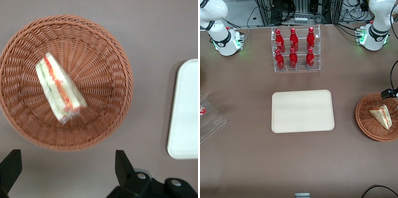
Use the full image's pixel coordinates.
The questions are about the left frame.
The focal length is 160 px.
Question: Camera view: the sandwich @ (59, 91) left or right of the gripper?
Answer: left

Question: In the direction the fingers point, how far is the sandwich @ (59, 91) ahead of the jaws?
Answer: 5.4 in

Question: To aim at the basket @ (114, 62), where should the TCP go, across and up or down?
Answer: right: 3.3 in and up: 4.1 in

